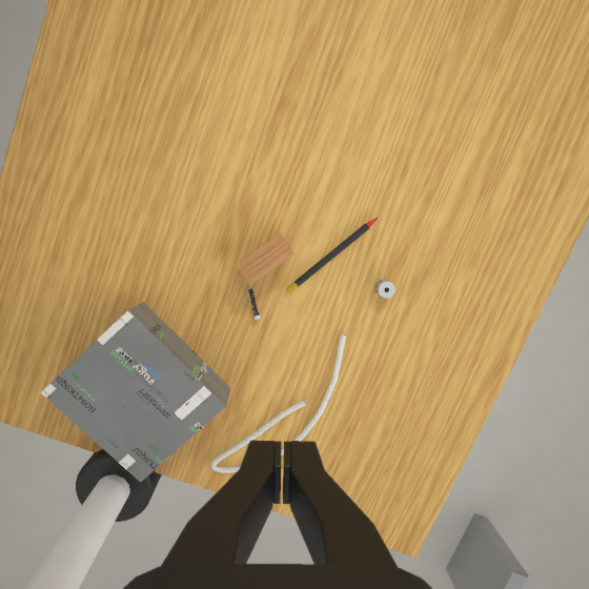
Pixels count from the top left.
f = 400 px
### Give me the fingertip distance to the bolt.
About 12.2 inches.

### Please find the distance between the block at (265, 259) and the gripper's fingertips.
About 11.2 inches.

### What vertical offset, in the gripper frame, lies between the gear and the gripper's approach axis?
0.8 inches up.

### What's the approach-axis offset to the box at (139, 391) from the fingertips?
About 10.3 inches.

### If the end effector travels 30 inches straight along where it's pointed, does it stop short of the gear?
Nope.

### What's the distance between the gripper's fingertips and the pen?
About 12.5 inches.

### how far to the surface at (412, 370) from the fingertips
About 14.4 inches.

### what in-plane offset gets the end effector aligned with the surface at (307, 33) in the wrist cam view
0.9 inches to the right and 11.4 inches up.

